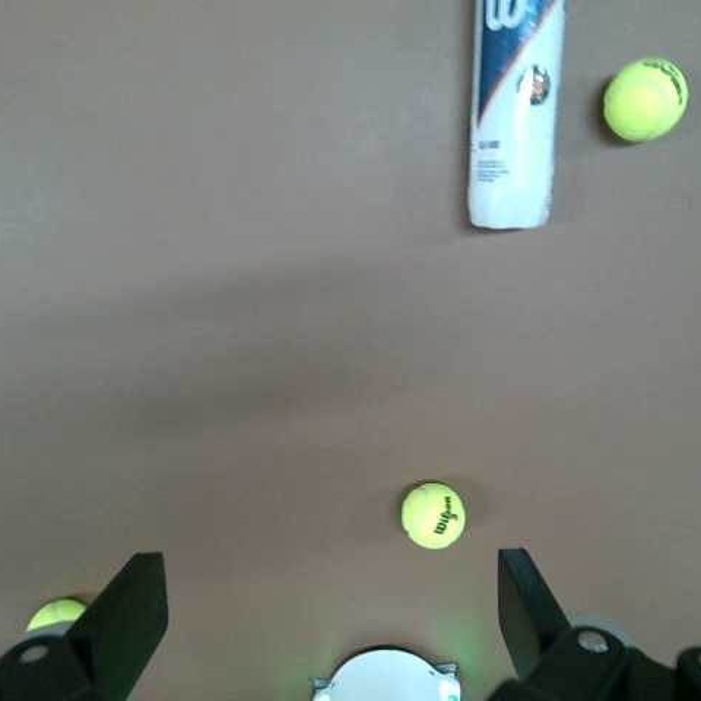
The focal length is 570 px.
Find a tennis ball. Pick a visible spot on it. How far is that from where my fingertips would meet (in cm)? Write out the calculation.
Where the fingertips would meet: at (332, 558), depth ≈ 16.4 cm
Tennis ball: at (647, 95), depth ≈ 47.2 cm
Forward = object depth − fingertip depth = 47.2 − 16.4 = 30.8 cm
Right of the fingertips ≈ 24.5 cm
Down from the fingertips ≈ -27.7 cm
Straight-line distance = √(forward² + right² + down²) = √(30.8² + 24.5² + (-27.7)²) = 48.1 cm
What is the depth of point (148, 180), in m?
0.549
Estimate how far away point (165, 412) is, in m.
0.619
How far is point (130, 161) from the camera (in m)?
0.544
